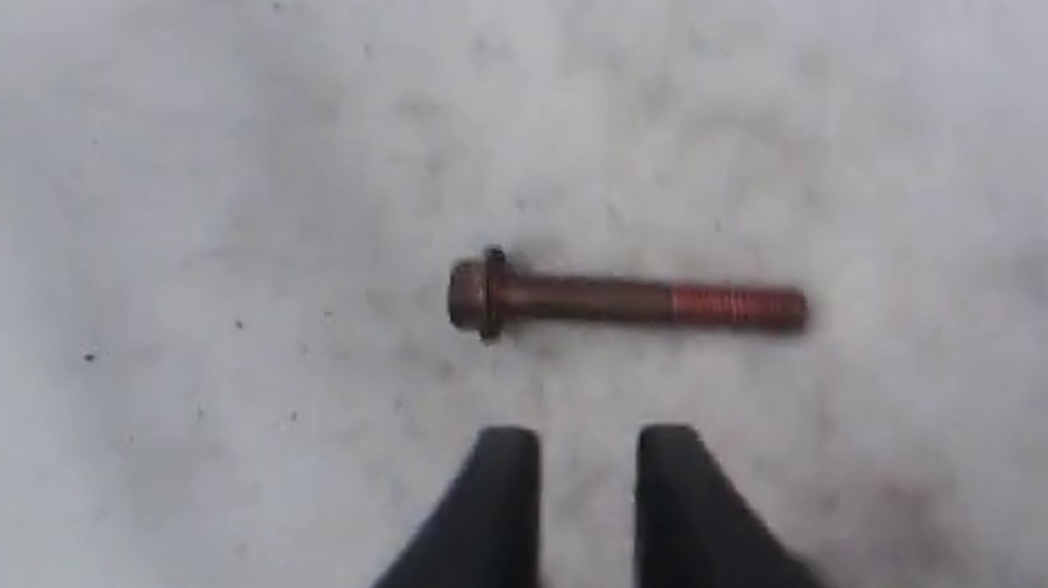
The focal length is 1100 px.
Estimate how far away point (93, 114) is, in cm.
26.7
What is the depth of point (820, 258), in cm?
22.7
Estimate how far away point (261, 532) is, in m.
0.256
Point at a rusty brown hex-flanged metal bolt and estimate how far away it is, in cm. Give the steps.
Pixel: (492, 295)
Edge pixels: (448, 295), (761, 286)
Apparent span = sqrt((761 - 448)**2 + (295 - 286)**2) = 313 px
Physical span ~ 6.4 cm
Distance = focal length * physical span / apparent span = 1100 * 6.4 / 313 = 22.5 cm
